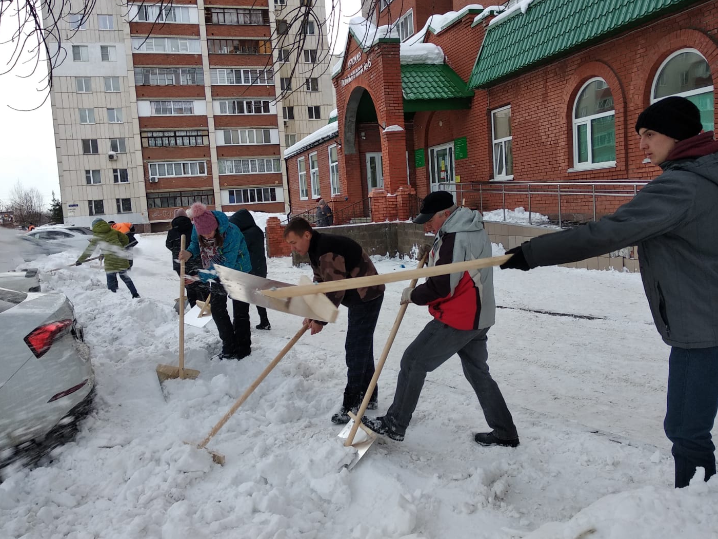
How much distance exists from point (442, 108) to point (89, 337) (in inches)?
419

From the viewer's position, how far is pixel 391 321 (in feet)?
25.8

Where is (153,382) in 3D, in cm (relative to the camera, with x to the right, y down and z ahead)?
(-190, 104, 507)

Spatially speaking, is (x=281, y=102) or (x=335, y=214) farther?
(x=281, y=102)

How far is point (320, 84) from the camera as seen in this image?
4587cm

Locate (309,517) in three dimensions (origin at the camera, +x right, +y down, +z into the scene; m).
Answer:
(-0.26, 1.29, 2.84)

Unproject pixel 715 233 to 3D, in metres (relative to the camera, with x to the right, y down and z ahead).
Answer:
(1.46, -0.15, 2.16)

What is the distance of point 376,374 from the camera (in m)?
3.55

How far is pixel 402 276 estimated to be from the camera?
2363 mm

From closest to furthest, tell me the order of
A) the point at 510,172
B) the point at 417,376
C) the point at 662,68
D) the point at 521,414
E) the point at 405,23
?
the point at 417,376 → the point at 521,414 → the point at 662,68 → the point at 510,172 → the point at 405,23

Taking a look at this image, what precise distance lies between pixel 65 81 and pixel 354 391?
44.0 meters

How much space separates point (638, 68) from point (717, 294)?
883cm

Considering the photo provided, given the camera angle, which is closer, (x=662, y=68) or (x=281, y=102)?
(x=662, y=68)

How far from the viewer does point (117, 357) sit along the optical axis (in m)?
5.69

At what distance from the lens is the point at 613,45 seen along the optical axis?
9893 millimetres

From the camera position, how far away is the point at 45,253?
13.6 feet

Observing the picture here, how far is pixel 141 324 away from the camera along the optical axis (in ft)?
24.2

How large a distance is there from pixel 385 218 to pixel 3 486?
466 inches

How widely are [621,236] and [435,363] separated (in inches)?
65.4

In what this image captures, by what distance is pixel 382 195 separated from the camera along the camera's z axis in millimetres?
14288

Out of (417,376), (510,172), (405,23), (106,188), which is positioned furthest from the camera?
(106,188)

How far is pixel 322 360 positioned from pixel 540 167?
8.38 metres

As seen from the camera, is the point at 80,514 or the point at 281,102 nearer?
the point at 80,514
